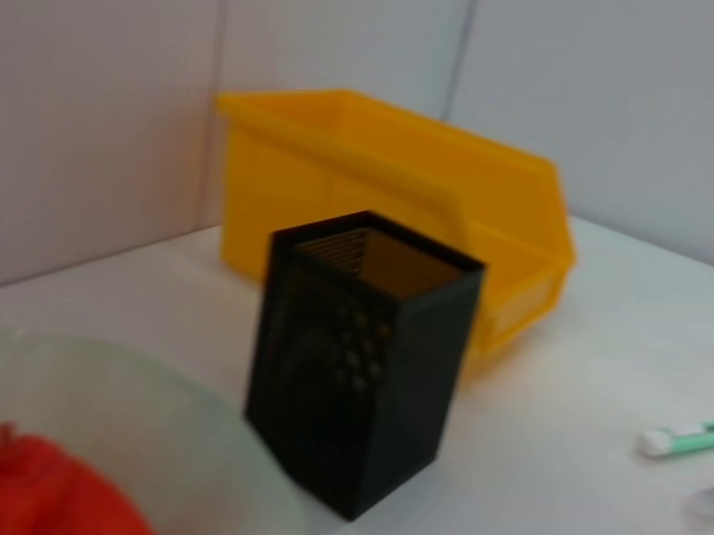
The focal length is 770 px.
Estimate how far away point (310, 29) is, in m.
0.614
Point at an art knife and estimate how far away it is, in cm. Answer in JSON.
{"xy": [707, 434], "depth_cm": 44.9}
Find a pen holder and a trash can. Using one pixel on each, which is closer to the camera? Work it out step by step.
Pen holder: pixel (358, 364), depth ≈ 31.0 cm
Trash can: pixel (379, 188), depth ≈ 43.9 cm
Depths: 31.0 < 43.9
Closer to the camera: pen holder
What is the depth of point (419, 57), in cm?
79.4
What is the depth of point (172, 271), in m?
0.510
